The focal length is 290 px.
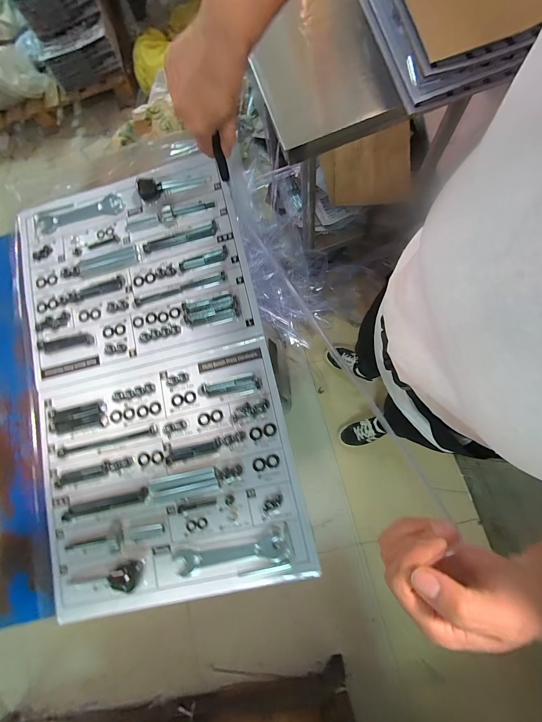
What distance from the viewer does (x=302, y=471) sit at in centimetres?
132.6

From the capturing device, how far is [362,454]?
1324mm

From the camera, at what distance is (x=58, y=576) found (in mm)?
447

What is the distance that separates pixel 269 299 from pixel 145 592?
1.089 metres

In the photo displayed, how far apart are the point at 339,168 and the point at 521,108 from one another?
3.837 ft

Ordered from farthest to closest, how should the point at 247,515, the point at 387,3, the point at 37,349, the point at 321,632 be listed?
the point at 321,632, the point at 387,3, the point at 37,349, the point at 247,515

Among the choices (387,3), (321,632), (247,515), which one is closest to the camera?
(247,515)

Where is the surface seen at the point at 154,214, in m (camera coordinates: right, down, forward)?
(-0.202, -0.255, 0.499)

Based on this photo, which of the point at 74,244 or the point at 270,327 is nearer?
the point at 74,244

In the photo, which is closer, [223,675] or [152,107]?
[223,675]

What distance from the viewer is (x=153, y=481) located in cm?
43.1

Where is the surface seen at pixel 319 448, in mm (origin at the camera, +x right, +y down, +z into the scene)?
(227, 412, 1349)

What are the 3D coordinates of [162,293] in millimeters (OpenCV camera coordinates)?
(-180, -113, 477)

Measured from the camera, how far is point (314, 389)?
1384 mm

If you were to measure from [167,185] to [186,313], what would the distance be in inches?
9.05

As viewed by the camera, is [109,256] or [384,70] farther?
[384,70]

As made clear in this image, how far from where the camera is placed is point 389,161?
111.8 centimetres

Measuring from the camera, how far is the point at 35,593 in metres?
0.465

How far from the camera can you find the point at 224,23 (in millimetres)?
269

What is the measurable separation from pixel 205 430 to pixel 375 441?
3.436 feet

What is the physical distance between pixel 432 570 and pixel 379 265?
1396mm

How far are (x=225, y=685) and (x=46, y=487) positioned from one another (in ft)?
4.831

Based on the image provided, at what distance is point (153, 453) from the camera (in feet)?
1.461
